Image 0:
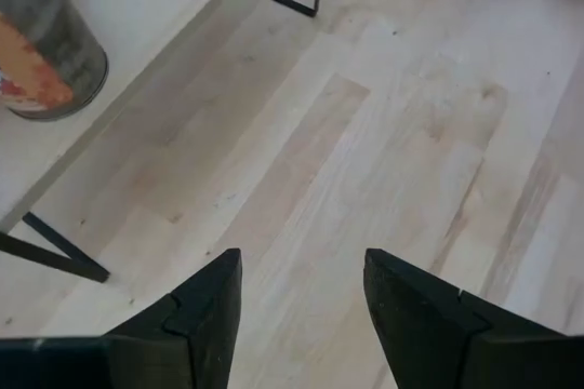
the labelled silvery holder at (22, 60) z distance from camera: 18.9 cm
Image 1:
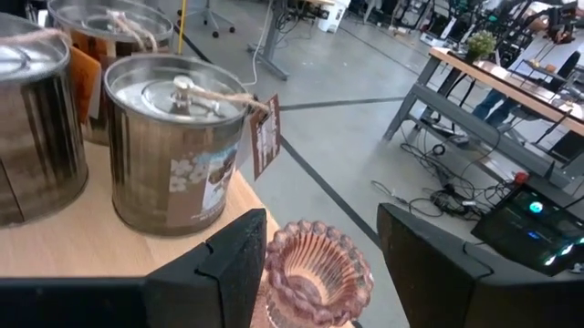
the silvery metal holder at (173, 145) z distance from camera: 14.5 cm
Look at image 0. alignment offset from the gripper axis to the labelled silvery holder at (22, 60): left: 14.4 cm / up: 6.2 cm
